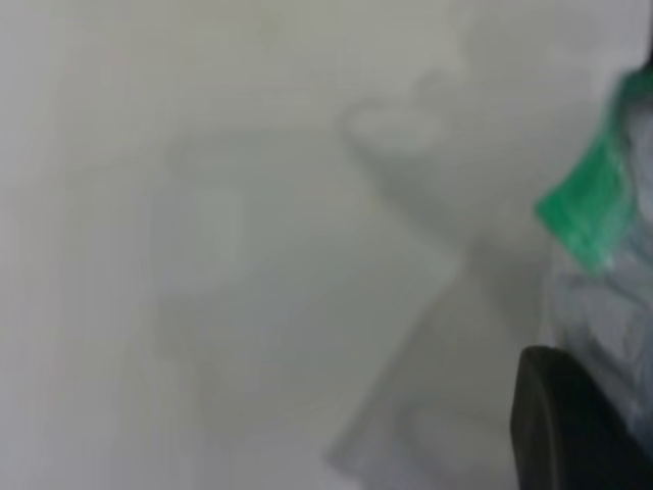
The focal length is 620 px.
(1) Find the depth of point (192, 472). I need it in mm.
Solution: 261
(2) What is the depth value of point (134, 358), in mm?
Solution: 283
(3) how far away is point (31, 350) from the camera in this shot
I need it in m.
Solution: 0.28
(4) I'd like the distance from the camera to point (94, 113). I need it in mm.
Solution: 308
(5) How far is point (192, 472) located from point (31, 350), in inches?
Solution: 4
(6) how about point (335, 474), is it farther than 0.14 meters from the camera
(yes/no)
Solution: Yes.
